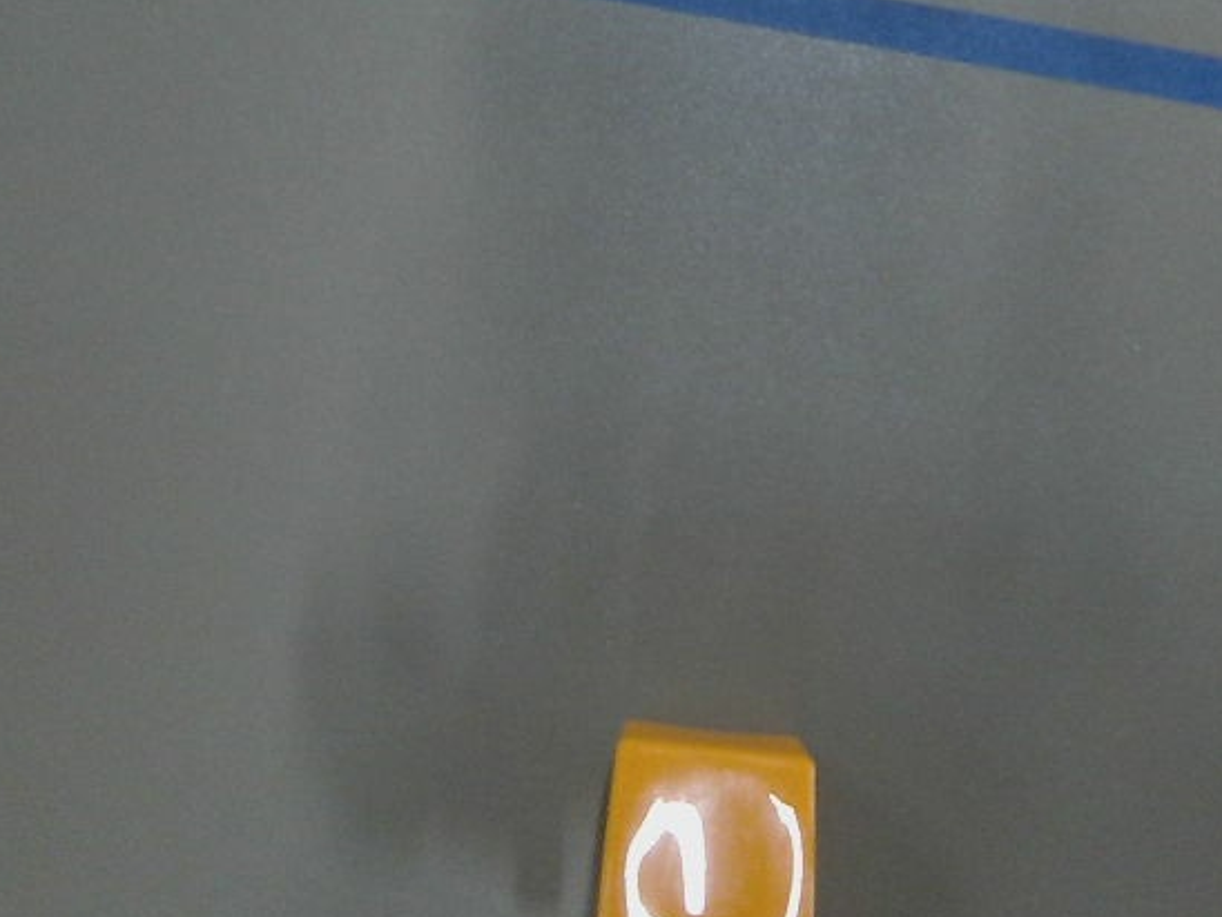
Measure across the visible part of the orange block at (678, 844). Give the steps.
True span ≈ 3.1 cm
Endpoints: (605, 843), (812, 847)
Span in pixels = √((812 - 605)² + (847 - 843)²) = 207 px
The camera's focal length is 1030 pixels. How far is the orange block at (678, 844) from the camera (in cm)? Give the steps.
Depth = focal length × true span / span in pixels = 1030 × 3.1 / 207 = 15.4 cm
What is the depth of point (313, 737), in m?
0.178
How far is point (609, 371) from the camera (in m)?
0.186
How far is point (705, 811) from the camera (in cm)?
15.5
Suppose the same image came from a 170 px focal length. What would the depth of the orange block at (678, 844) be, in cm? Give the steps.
Depth = focal length × true span / span in pixels = 170 × 3.1 / 207 = 2.5 cm
